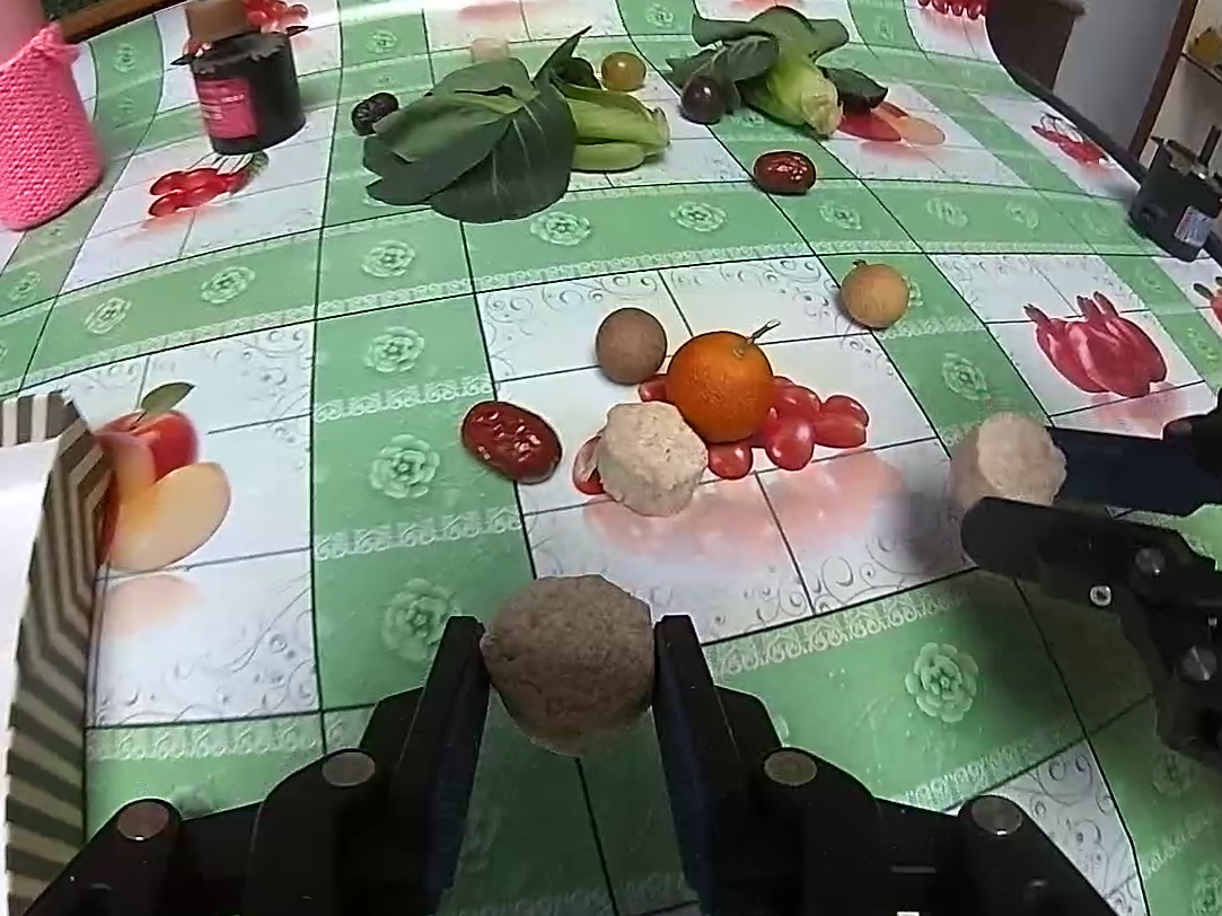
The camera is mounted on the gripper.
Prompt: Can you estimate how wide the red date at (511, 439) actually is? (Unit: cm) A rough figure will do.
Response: 2 cm.

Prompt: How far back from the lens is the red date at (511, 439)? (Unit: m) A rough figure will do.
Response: 0.19 m.

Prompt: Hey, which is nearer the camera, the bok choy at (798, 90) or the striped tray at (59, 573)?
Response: The striped tray.

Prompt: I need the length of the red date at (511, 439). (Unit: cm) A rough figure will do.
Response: 3 cm.

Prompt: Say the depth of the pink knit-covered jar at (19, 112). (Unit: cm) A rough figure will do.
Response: 24 cm.

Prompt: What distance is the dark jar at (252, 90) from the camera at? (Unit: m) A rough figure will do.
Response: 0.30 m.

